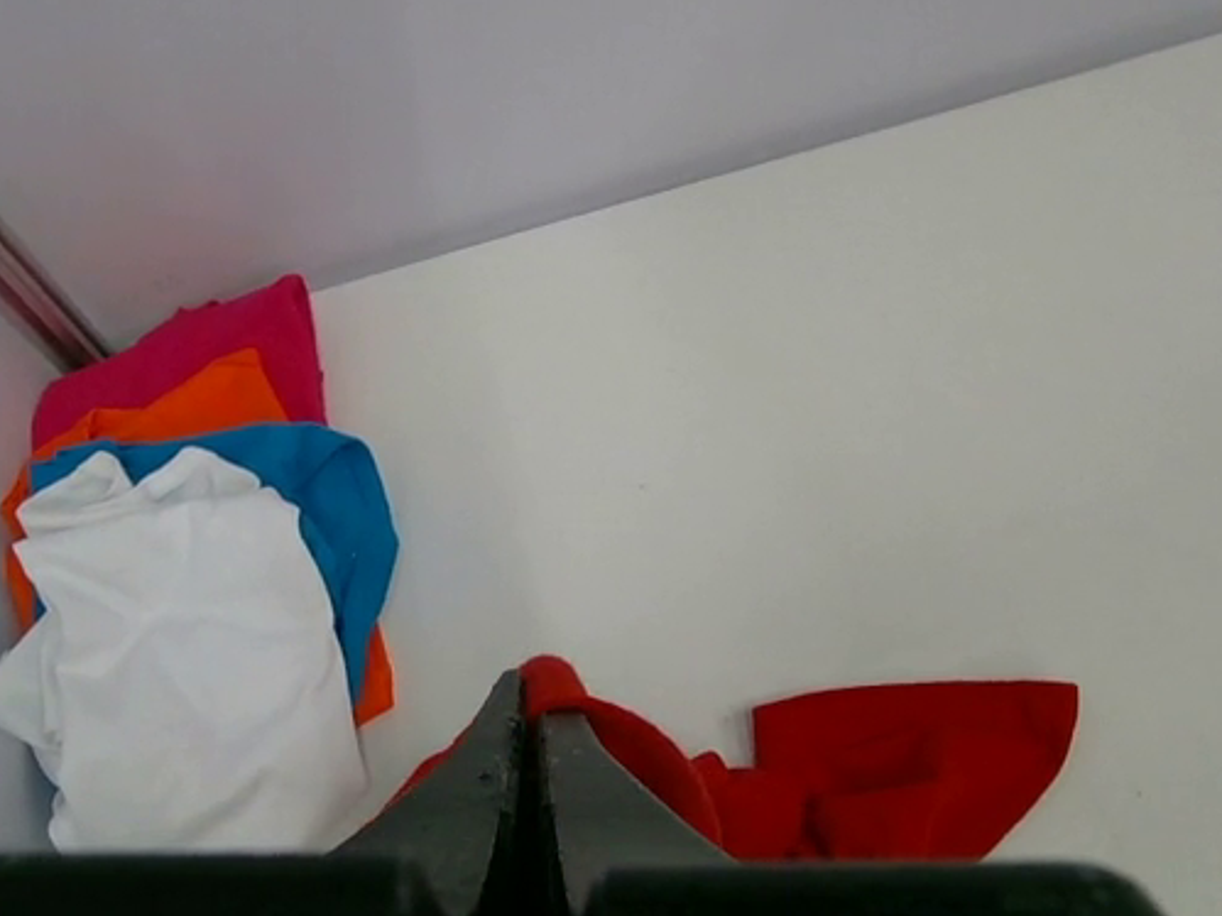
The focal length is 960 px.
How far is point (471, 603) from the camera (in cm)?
56.8
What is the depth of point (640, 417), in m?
0.602
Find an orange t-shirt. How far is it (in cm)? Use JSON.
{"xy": [228, 395], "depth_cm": 60.2}
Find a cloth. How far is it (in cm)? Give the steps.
Location: (175, 689)
Opposite edges: (15, 649), (339, 649)
Span in pixels = 339 - 15 = 324 px
True span ~ 16.9 cm
Depth = focal length * true span / span in pixels = 960 * 16.9 / 324 = 50.1 cm
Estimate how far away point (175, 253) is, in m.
0.642
